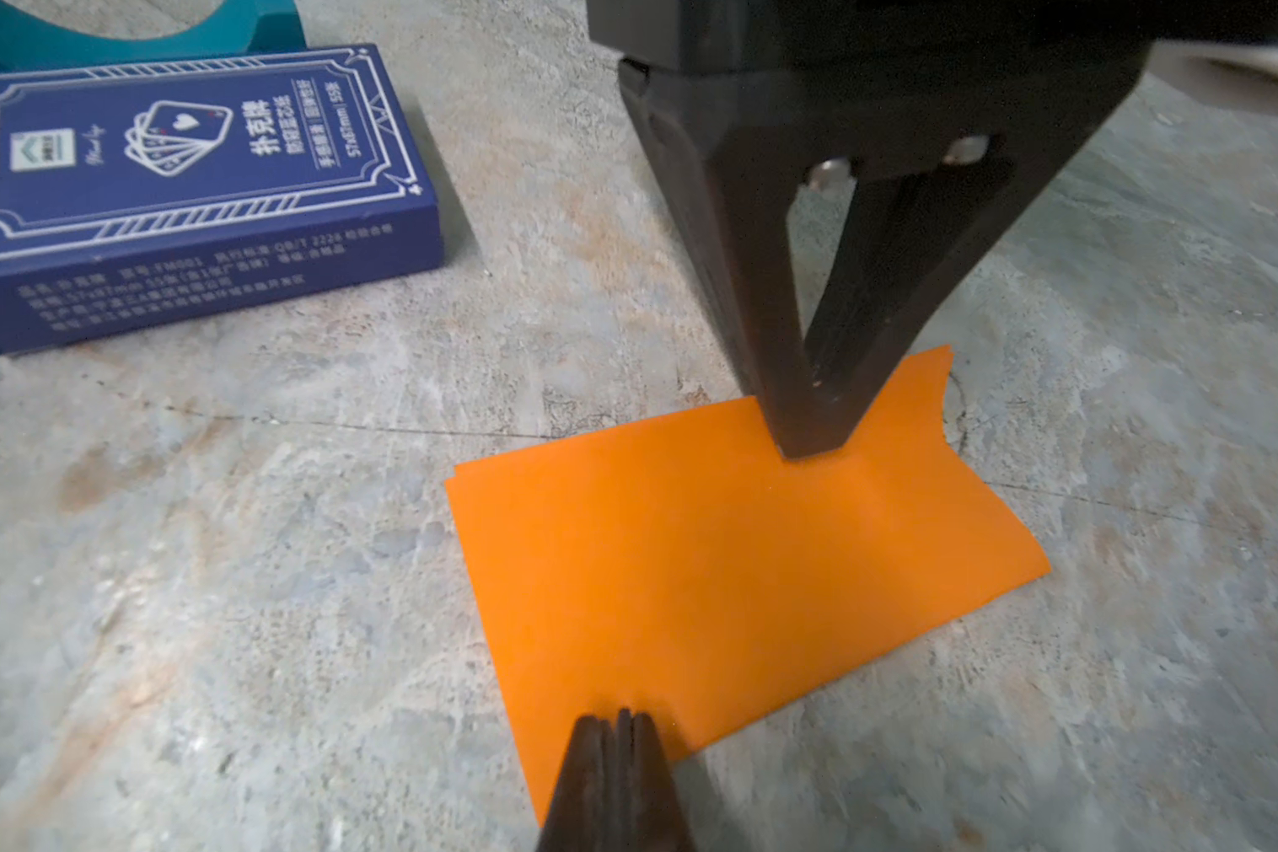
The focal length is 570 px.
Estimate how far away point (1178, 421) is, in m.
0.161
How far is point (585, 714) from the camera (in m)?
0.092
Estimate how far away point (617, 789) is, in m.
0.081
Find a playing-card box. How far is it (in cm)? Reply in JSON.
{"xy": [174, 174], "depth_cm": 11.9}
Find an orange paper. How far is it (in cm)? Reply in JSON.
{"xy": [726, 570], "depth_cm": 11.6}
